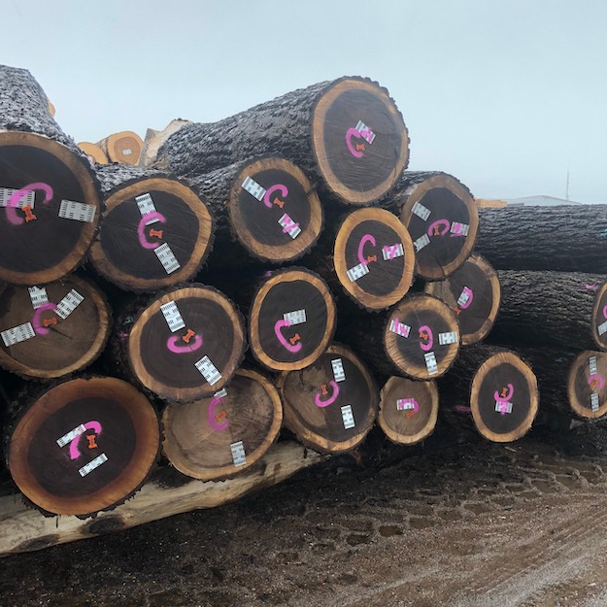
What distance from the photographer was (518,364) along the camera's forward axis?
378 cm

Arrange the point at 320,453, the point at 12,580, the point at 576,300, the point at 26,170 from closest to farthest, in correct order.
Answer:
1. the point at 26,170
2. the point at 12,580
3. the point at 320,453
4. the point at 576,300

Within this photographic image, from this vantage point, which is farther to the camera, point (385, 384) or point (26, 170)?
point (385, 384)

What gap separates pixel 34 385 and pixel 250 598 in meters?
1.39

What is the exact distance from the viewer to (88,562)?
2817 mm

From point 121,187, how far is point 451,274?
2.15m

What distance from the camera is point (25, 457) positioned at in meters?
2.36

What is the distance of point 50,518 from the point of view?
8.91 ft

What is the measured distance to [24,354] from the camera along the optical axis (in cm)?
242

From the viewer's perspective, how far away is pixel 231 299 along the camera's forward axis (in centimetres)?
267

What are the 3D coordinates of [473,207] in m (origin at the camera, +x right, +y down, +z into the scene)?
(1.12, -0.63, 3.58)

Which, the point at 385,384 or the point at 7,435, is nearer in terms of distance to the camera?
the point at 7,435

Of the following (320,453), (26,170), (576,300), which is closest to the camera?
(26,170)

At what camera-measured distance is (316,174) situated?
9.62 feet

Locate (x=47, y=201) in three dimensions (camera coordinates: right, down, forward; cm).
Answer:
(-97, -39, 212)

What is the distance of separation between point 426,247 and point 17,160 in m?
2.34

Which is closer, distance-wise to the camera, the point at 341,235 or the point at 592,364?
the point at 341,235

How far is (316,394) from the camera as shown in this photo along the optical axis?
322 centimetres

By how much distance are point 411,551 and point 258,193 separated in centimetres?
208

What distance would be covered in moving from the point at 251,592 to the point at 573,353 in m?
2.93

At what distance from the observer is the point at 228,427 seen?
115 inches

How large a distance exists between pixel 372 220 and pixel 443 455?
2104 mm

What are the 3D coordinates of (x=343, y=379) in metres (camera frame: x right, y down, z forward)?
(0.24, 0.46, 3.29)
